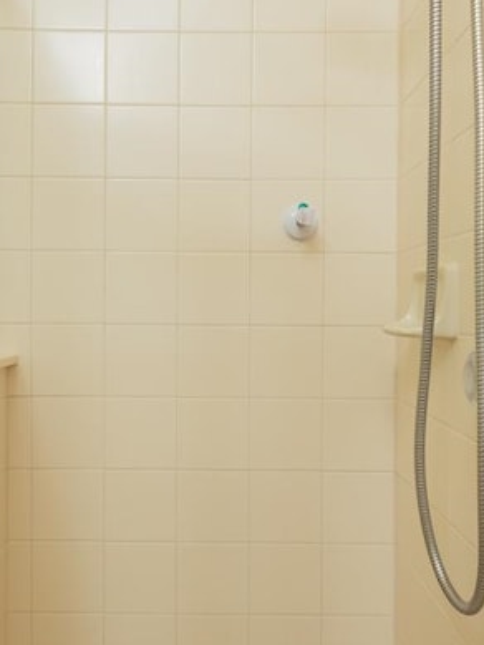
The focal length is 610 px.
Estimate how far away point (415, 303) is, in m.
0.891
